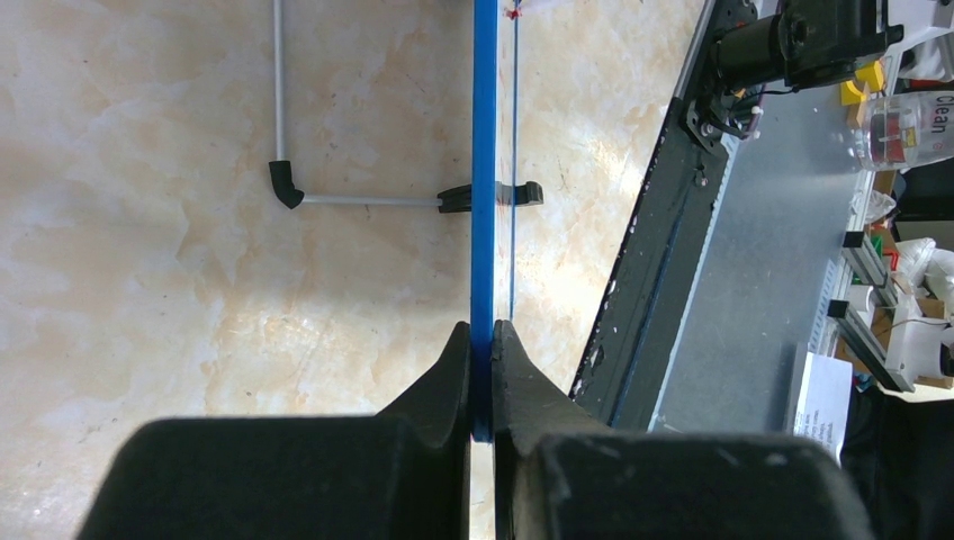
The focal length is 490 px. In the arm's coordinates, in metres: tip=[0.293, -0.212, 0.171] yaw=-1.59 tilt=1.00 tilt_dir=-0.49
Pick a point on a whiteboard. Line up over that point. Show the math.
Whiteboard: pixel (484, 135)
Where the gripper would land: (325, 299)
Error right in the image ≈ -0.015 m (measured parallel to the ground, though from here the point appears right of the landing spot)
Error up in the image ≈ 0.054 m
Image right, in the arm's axes = (cos(yaw), sin(yaw)) = (cos(-1.59), sin(-1.59)) = (-0.019, -1.000)
Image up, in the arm's axes = (-sin(yaw), cos(yaw)) = (1.000, -0.019)
Move = error right × image right + error up × image up = -0.015 × (-0.019, -1.000) + 0.054 × (1.000, -0.019) = (0.054, 0.014) m
Target = tip + move = (0.293, -0.212) + (0.054, 0.014) = (0.347, -0.198) m
Length of the move = √(0.054² + 0.014²) = 0.056 m
Lined up to begin with (within 0.02 m)? 0.056 ≥ 0.02, so no
